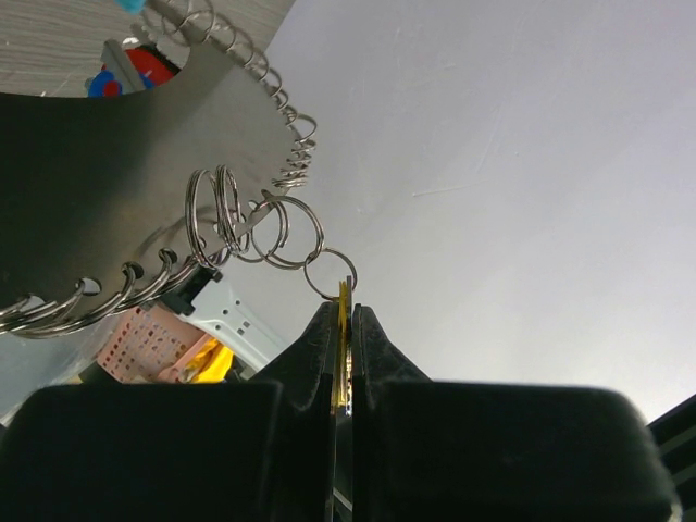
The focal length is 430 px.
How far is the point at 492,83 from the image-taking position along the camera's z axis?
2.024ft

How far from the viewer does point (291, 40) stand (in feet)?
2.095

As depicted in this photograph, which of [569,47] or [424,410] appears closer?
[424,410]

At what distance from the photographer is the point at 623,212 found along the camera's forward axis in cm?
65.5

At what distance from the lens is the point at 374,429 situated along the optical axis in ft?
0.155

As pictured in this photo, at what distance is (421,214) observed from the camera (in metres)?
0.715

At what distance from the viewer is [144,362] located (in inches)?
34.70

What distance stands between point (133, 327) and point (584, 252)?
858 mm

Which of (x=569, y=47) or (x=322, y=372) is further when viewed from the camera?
(x=569, y=47)

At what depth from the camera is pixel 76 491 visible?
1.18 inches

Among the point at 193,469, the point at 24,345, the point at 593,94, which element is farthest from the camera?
the point at 593,94

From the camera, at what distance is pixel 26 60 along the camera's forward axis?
0.894 feet

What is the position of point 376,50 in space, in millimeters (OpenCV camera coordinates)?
(42, -313, 625)

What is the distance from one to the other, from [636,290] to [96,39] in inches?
31.42

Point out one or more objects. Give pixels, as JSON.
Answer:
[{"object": "thin yellow key", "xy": [346, 295]}, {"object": "keyring", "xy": [288, 120]}]

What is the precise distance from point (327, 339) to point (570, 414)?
0.077 meters

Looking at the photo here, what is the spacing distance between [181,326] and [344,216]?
1.318 ft

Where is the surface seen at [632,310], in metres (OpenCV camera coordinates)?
(0.481, 0.081, 0.715)
